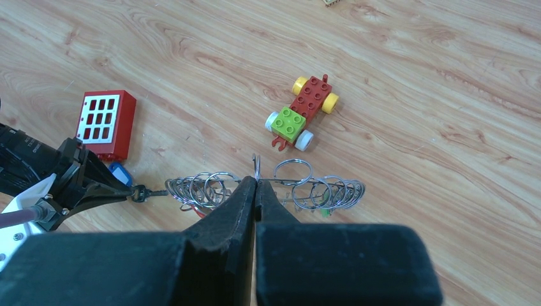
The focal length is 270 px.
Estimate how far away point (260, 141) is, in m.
0.383
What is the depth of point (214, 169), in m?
0.379
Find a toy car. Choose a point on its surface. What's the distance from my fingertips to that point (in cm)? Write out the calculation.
Where the fingertips would meet: at (256, 184), depth ≈ 14.9 cm
Toy car: at (288, 122), depth ≈ 33.7 cm
Ahead = object depth - fingertip depth = 33.7 - 14.9 = 18.8 cm
Right of the fingertips ≈ 3.1 cm
Down from the fingertips ≈ -5.3 cm
Distance = √(ahead² + right² + down²) = √(18.8² + 3.1² + (-5.3)²) = 19.8 cm
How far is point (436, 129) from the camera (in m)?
0.360
